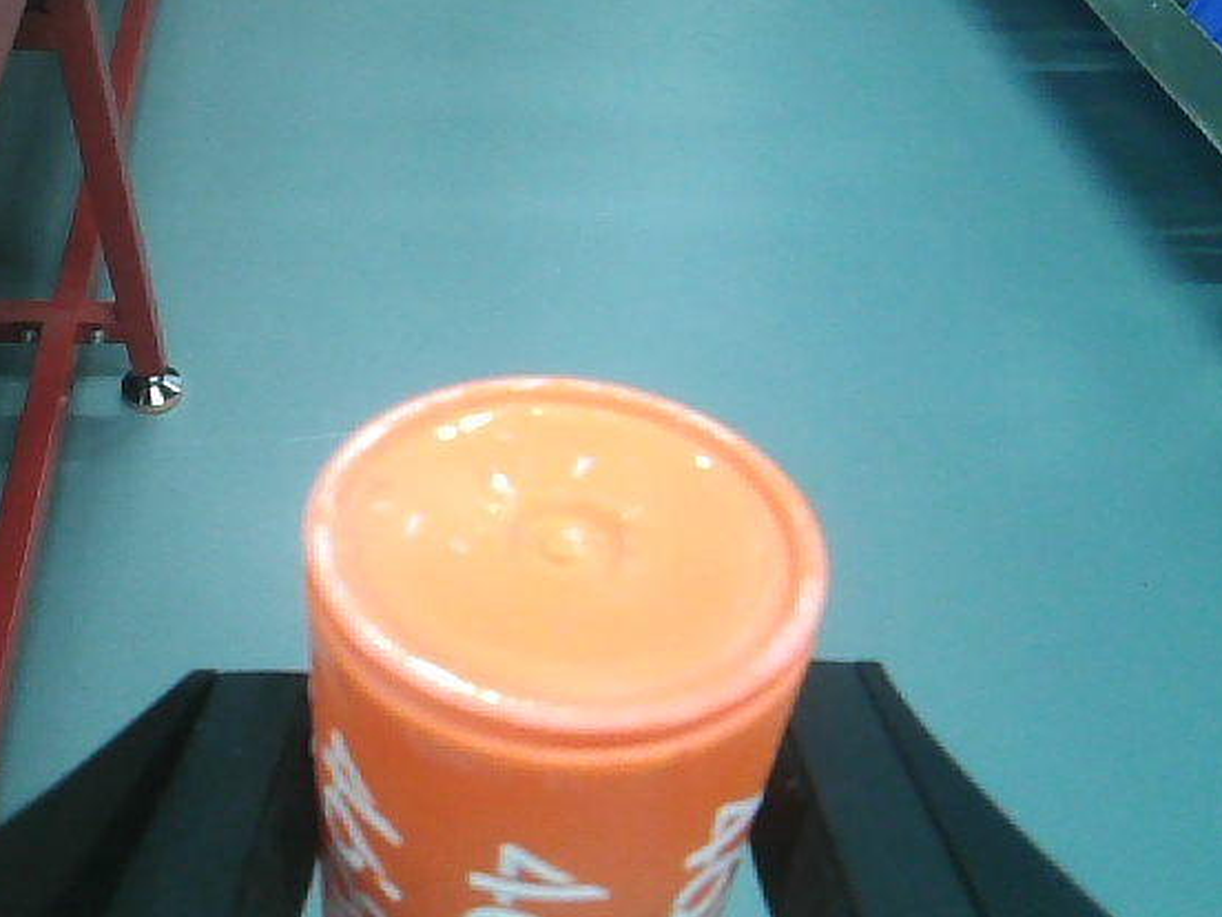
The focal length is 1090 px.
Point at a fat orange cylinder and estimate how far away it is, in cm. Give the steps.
Position in the image: (570, 579)
Endpoints: (313, 691), (795, 691)
Size in pixels = 795 − 313 = 482 px
True size ≈ 4.6 cm
Distance from the camera = focal length × true size ÷ size in pixels = 1090 × 4.6 ÷ 482 = 10.4 cm
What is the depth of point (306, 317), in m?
1.58
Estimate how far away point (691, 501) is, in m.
0.11
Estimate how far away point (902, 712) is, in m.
0.14
